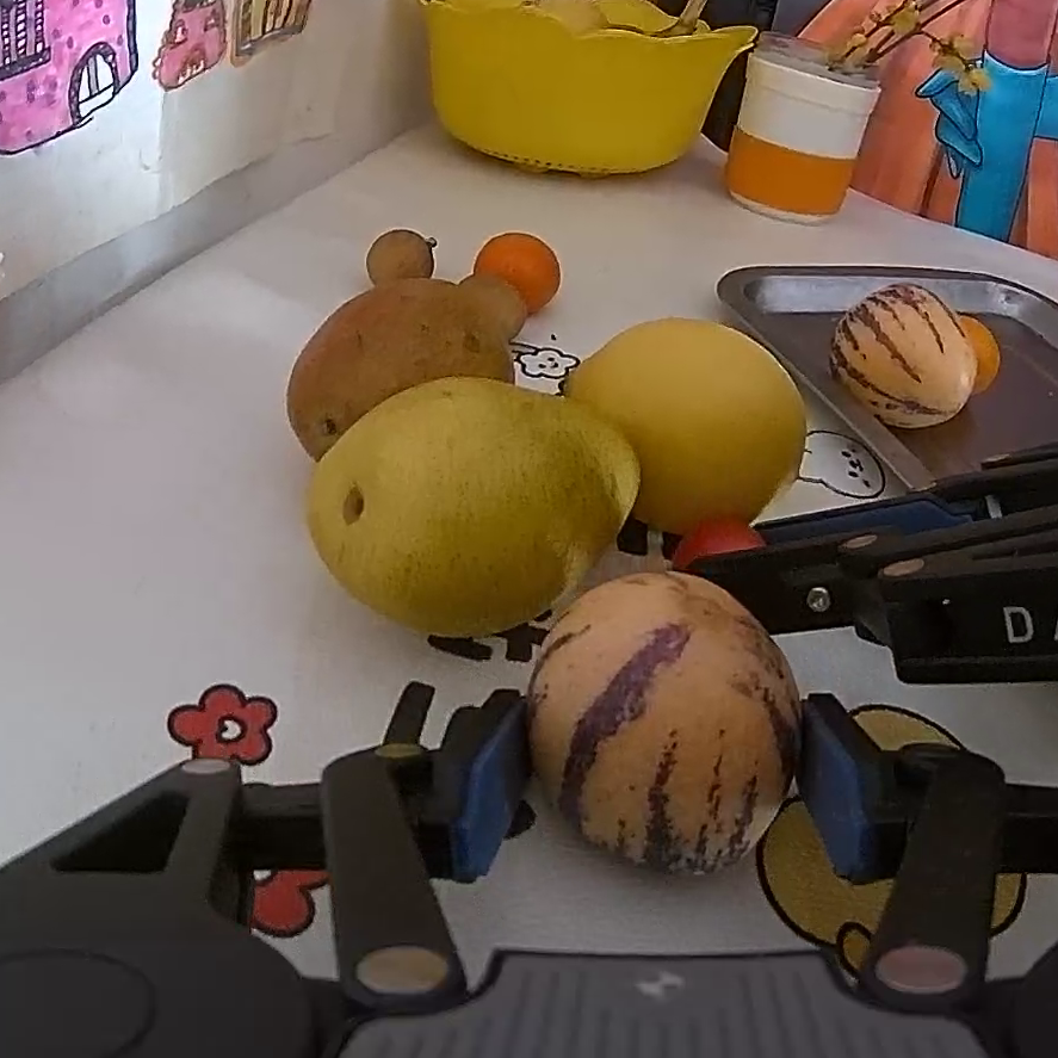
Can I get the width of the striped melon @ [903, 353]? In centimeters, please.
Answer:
5.1 cm
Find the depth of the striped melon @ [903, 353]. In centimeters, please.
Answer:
29.0 cm
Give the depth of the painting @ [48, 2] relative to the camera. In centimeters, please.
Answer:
17.3 cm
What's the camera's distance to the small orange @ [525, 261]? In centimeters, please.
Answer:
31.8 cm
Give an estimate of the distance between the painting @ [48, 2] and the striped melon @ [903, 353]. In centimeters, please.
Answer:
29.3 cm
